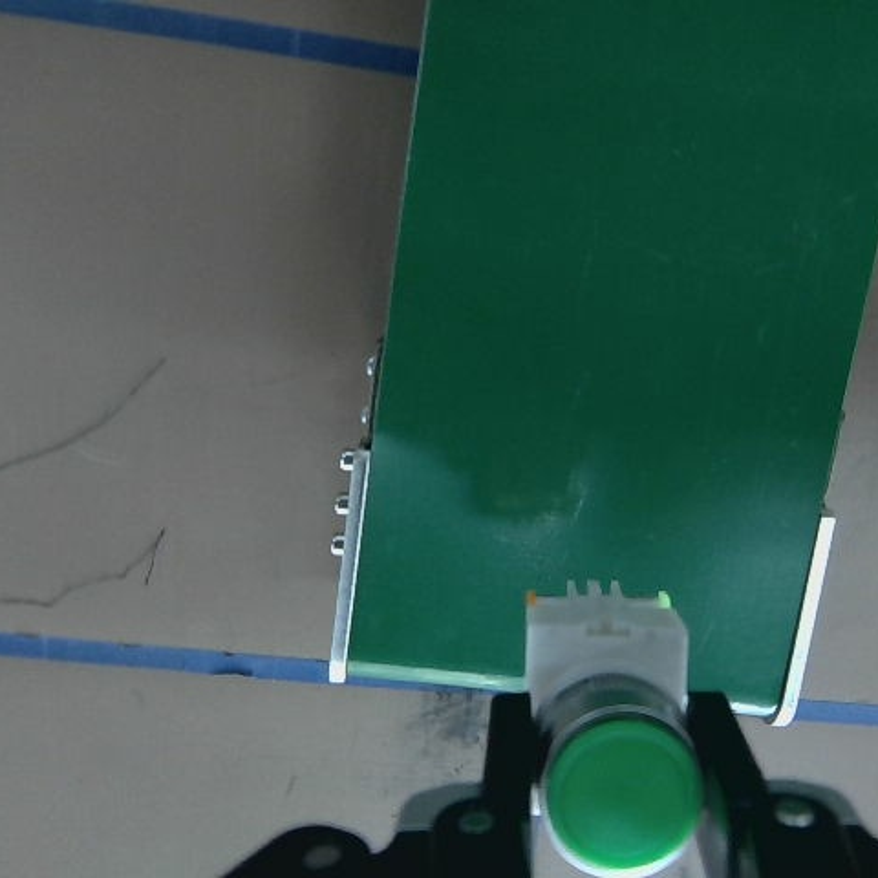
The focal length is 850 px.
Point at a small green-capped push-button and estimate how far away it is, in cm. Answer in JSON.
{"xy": [622, 785], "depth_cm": 13.5}
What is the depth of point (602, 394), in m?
0.268
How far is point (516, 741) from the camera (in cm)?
13.7
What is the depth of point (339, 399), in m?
0.334
